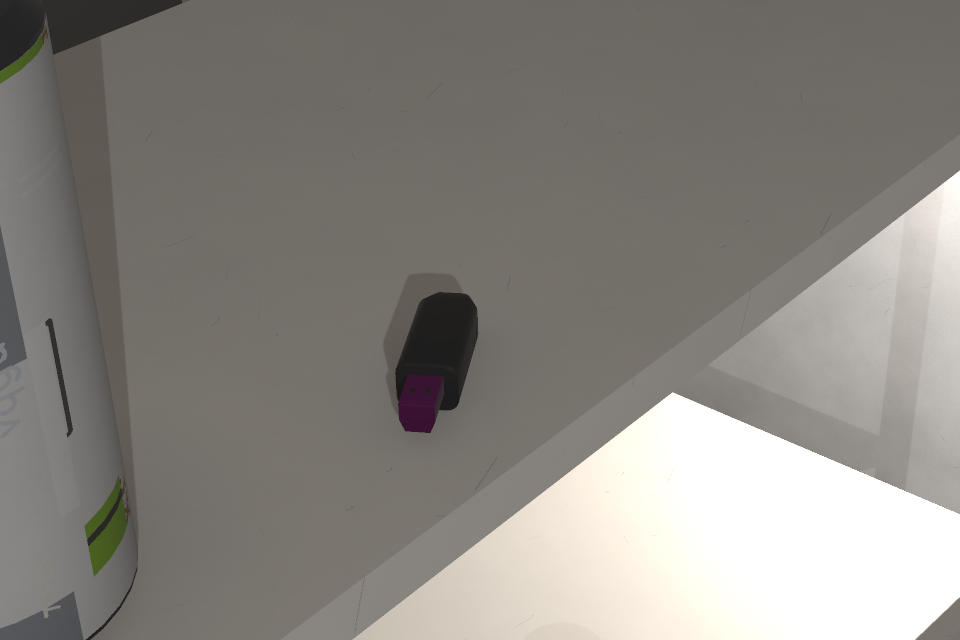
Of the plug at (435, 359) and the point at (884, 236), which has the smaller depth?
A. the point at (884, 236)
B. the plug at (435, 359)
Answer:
B. the plug at (435, 359)
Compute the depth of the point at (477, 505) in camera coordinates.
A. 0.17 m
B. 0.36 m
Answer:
B. 0.36 m
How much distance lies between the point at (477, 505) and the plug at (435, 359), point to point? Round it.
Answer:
0.04 m
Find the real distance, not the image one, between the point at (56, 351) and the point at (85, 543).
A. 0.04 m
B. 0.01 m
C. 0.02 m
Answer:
A. 0.04 m
